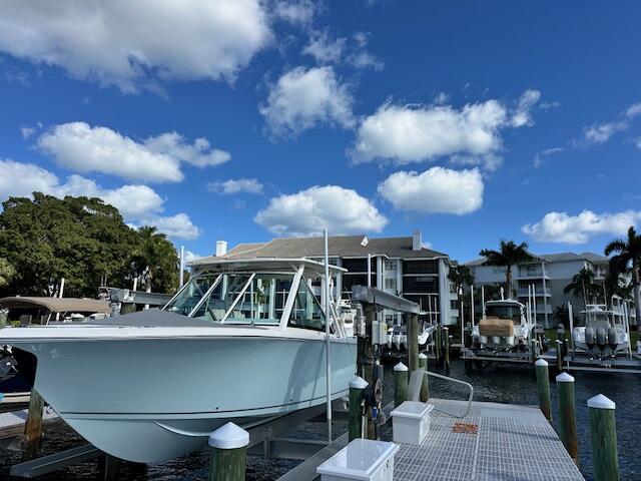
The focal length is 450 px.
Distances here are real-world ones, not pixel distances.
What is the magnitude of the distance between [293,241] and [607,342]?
106ft

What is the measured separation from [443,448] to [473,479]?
123 centimetres

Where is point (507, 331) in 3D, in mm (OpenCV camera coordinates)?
(10167, 4934, 24422)

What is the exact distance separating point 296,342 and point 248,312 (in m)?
1.34

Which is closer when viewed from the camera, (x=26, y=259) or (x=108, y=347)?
(x=108, y=347)

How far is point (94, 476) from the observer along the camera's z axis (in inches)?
322

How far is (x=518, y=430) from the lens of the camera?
24.6 ft

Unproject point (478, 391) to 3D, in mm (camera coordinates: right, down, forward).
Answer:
(6817, 6514, 19391)

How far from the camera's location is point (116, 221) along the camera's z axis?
38.9 metres

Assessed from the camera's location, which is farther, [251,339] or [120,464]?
[120,464]

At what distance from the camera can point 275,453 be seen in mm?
7539

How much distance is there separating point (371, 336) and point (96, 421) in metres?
4.24

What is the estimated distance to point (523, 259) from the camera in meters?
40.5

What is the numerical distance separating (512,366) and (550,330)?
30.3 m

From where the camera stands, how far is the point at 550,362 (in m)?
24.2

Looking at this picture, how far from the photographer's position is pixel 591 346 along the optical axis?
2333 cm

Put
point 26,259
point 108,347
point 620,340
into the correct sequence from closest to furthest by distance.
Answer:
1. point 108,347
2. point 620,340
3. point 26,259

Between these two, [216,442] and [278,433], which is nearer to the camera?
[216,442]

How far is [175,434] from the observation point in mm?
5941

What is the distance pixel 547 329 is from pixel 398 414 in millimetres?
53571

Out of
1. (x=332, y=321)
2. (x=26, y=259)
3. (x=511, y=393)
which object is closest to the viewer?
(x=332, y=321)

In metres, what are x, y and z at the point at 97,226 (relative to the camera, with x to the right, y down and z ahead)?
(-18.08, -1.10, 36.41)

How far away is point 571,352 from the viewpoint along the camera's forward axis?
25281 millimetres
